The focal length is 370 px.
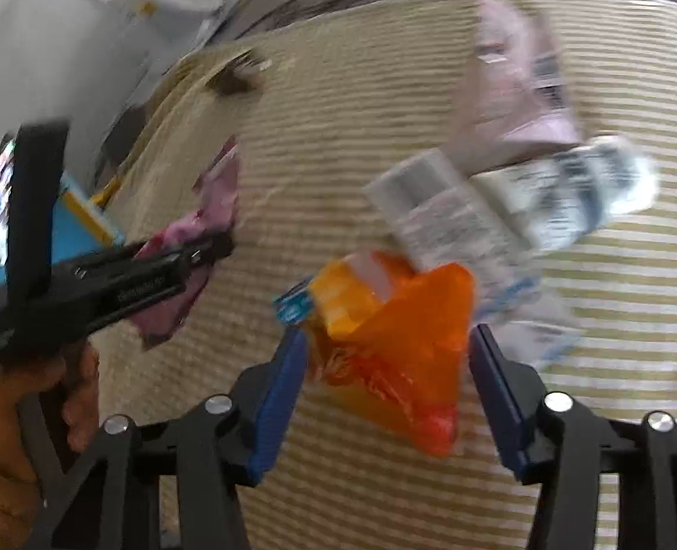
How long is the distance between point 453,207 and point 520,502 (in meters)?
0.151

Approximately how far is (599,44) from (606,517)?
1.053 ft

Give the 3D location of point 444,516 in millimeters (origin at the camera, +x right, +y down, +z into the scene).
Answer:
(50, 130, 157)

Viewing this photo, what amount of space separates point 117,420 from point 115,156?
1.756 ft

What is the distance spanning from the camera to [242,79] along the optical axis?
0.327 meters

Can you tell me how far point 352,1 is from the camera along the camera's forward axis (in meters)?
0.339

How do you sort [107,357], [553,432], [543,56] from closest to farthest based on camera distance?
[553,432], [543,56], [107,357]

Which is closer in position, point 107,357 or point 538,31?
point 538,31

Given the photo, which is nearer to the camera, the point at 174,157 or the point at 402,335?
the point at 402,335

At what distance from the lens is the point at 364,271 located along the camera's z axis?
164 mm

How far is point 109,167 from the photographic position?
18.57 inches

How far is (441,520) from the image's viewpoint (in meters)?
0.157

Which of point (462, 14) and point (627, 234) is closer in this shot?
point (627, 234)

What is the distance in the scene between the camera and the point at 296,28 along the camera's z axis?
0.362 meters

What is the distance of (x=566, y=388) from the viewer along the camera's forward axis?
14.9 centimetres

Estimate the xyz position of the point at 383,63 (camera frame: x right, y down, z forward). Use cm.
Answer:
(3.4, -18.1, 27.4)

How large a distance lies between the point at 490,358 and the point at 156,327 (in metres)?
0.199

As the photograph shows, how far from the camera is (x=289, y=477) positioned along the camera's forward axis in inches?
7.97

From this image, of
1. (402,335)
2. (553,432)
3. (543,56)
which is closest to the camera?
(553,432)

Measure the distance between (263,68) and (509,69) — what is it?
0.266m

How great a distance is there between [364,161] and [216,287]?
0.483ft

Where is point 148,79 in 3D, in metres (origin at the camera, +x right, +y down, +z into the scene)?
(-0.367, -0.344, 0.539)

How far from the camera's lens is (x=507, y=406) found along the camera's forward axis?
0.252 ft
